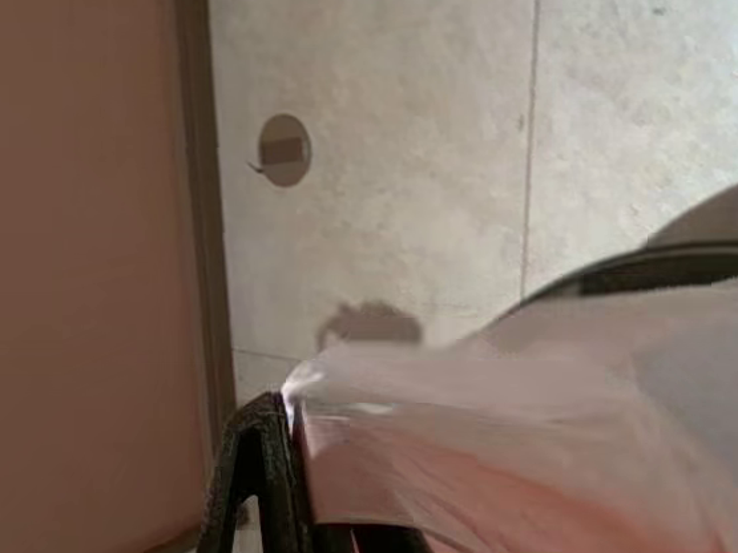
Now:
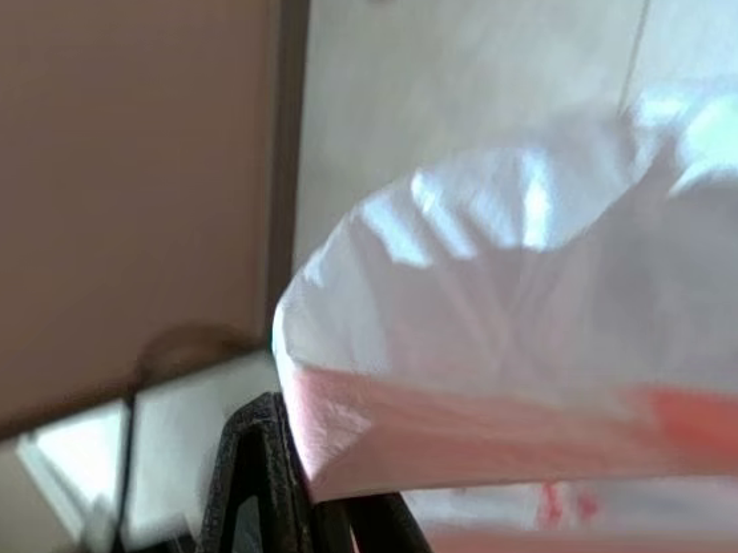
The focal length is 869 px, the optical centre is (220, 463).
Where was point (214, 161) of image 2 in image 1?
[145, 352]
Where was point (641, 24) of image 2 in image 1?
[528, 191]
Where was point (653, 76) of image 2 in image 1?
[549, 237]
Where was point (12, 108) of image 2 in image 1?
out of view
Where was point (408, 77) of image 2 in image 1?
[322, 256]
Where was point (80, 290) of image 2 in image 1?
[17, 493]
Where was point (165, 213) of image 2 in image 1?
[99, 407]
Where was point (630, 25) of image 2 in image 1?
[519, 193]
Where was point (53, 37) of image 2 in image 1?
out of view
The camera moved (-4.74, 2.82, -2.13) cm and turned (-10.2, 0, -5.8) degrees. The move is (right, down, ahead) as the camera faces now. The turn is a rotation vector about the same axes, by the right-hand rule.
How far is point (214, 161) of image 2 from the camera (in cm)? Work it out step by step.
Same point in image 1: (145, 352)
Lens distortion: small
With the camera's turn undone = (145, 352) rotated by (10.2, 0, 5.8) degrees = (162, 182)
Shift in x = 162 - 214 = -52 px
Pixels from centre = 162 - 220 = -58 px
Depth = (focal length × move right - pixels from centre × move ahead) / shift = (869 × (-4.74) - (-58) × (-2.13)) / (-52) = (-4119.06 - 123.54) / (-52) = -4242.6 / (-52) = 81.6 cm
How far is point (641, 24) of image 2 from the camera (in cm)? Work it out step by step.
Same point in image 1: (528, 191)
Lens distortion: too large to triangulate
Depth ≈ 57.4 cm
